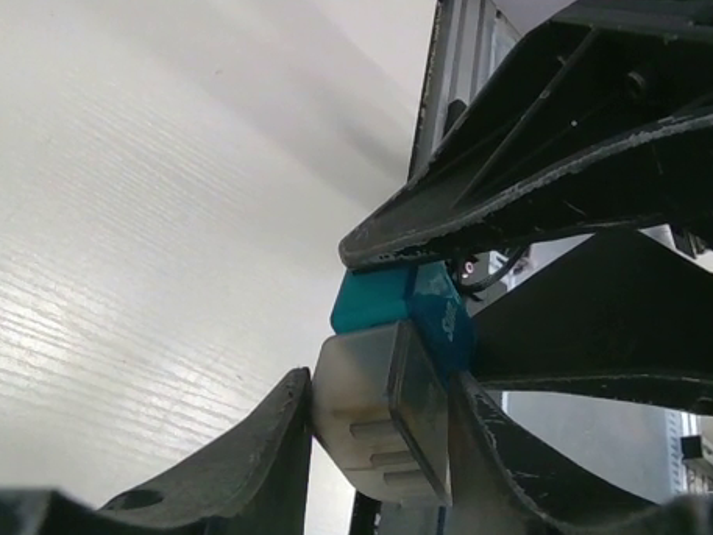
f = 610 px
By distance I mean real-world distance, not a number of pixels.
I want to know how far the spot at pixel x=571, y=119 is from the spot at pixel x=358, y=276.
0.064 m
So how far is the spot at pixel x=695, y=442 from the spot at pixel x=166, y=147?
0.726 m
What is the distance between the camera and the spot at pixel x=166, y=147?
0.368 m
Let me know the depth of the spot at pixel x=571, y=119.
0.136 m
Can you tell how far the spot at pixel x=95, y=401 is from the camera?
0.294 m
